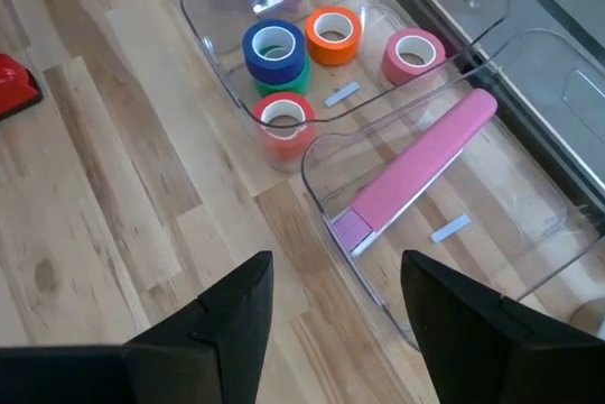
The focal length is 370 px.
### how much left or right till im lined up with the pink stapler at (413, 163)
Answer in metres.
Right: 0.076 metres

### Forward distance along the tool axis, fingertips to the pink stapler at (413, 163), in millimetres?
Approximately 192 millimetres

